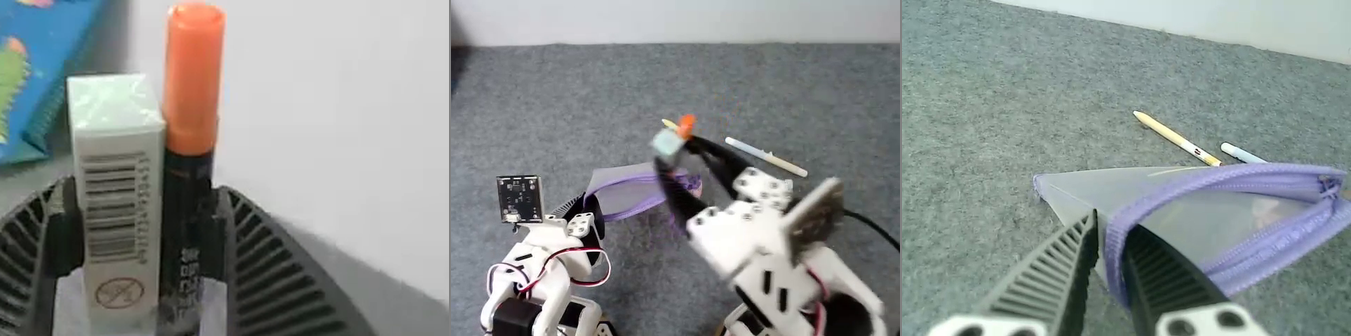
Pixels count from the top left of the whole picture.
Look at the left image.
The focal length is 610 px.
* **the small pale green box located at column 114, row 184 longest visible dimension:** 5.7cm.
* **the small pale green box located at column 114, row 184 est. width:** 1.6cm.
